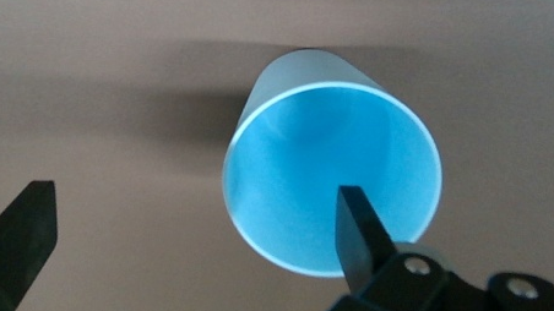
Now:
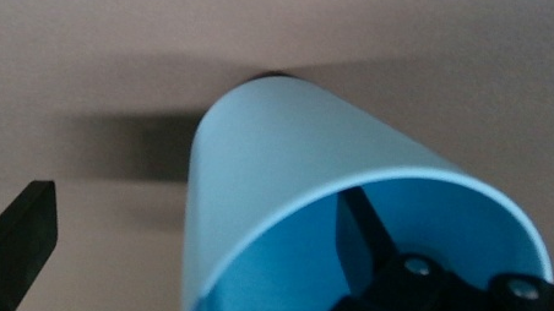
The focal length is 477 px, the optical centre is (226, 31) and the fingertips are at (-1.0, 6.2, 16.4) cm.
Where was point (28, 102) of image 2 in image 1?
[135, 74]
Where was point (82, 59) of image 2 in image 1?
[178, 44]
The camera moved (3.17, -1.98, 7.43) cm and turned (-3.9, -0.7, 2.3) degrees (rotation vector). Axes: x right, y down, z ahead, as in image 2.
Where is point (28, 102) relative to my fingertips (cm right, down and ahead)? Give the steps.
In image 1: (135, 74)
Lens distortion: small
With the camera's turn undone = (135, 74) rotated by (3.9, 0.7, -2.3) degrees = (143, 45)
Parallax in x = 143 - 28 = 115 px
Pixels from centre = 143 - 226 = -83 px
Depth = (focal length × move right - pixels from centre × move ahead) / parallax = (477 × 3.17 - (-83) × 7.43) / 115 = (1512.09 - (-616.69)) / 115 = 2128.78 / 115 = 18.5 cm
Right of the camera = (x - centre x) × depth / focal length = (28 - 226) × 18.5 / 477 = -7.7 cm
Down from the camera = (y - centre y) × depth / focal length = (102 - 31) × 18.5 / 477 = 2.8 cm
Offset = (right, down, depth) - fingertips = (-7.7, 2.8, 18.5) - (-1.0, 6.2, 16.4) = (-6.7, -3.4, 2.1) cm
Between the fingers? no
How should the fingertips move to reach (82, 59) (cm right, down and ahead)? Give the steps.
In image 1: (178, 44)
Lens distortion: small
With the camera's turn undone = (178, 44) rotated by (3.9, 0.7, -2.3) degrees = (184, 13)
Parallax in x = 184 - 82 = 102 px
Pixels from centre = 184 - 226 = -42 px
Depth = (focal length × move right - pixels from centre × move ahead) / parallax = (477 × 3.17 - (-42) × 7.43) / 102 = (1512.09 - (-312.06)) / 102 = 1824.15 / 102 = 17.9 cm
Right of the camera = (x - centre x) × depth / focal length = (82 - 226) × 17.9 / 477 = -5.4 cm
Down from the camera = (y - centre y) × depth / focal length = (59 - 31) × 17.9 / 477 = 1.1 cm
Offset = (right, down, depth) - fingertips = (-5.4, 1.1, 17.9) - (-1.0, 6.2, 16.4) = (-4.4, -5.1, 1.5) cm
Between the fingers? no
